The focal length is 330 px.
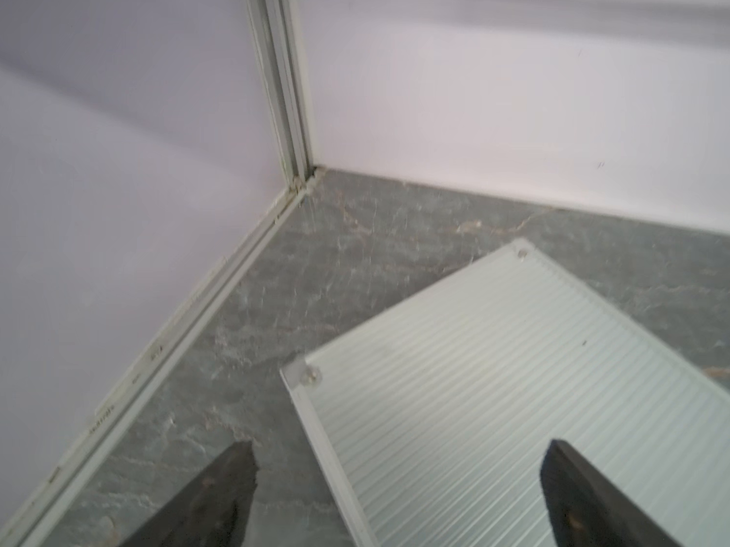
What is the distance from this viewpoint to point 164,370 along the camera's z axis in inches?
11.14

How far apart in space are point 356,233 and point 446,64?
211 mm

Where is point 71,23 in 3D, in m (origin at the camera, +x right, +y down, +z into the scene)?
(-0.205, -0.165, 0.249)

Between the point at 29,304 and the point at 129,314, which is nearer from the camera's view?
the point at 29,304

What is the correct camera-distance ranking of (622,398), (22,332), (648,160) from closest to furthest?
(622,398)
(22,332)
(648,160)

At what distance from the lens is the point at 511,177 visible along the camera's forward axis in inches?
16.77

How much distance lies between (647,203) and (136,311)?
1.908 feet

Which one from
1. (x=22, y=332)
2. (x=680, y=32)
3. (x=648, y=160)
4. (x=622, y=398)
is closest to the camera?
(x=622, y=398)

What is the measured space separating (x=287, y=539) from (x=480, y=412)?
13.5 cm

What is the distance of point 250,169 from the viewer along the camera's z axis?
1.427 ft

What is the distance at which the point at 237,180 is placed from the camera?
0.419 meters

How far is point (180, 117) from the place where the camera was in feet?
1.115

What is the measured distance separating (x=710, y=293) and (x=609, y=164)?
171 mm

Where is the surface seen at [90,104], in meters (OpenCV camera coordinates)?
(-0.207, -0.120, 0.267)

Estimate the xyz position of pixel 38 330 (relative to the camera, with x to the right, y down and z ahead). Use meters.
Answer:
(-0.235, 0.039, 0.257)

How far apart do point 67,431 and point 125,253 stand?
135 mm

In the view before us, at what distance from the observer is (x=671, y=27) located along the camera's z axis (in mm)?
290

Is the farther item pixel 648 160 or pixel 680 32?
pixel 648 160

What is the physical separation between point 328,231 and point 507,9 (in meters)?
0.287

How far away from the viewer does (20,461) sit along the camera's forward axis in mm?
242

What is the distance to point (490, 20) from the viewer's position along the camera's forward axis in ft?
1.103

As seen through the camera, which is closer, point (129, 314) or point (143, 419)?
point (143, 419)

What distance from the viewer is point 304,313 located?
12.05 inches
